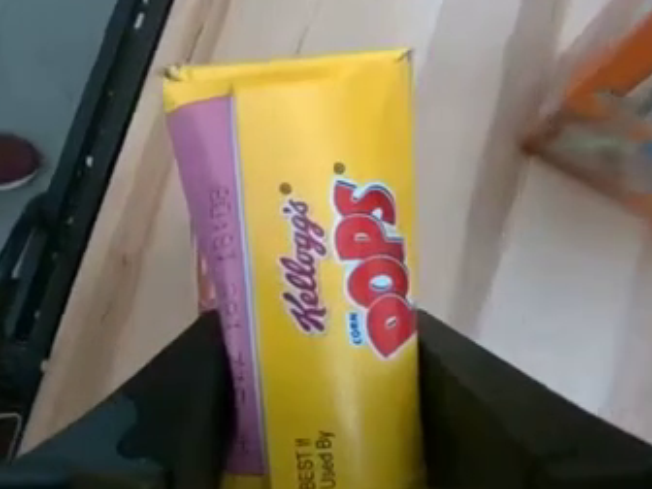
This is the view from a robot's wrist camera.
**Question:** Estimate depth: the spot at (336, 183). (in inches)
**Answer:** 3.2in

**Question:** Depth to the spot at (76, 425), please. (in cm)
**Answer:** 6.3cm

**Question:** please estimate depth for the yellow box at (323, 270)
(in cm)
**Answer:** 8.2cm

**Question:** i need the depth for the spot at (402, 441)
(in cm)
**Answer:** 8.7cm

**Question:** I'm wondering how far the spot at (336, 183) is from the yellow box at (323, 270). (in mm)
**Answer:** 11mm

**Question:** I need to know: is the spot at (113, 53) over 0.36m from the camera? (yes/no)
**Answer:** No

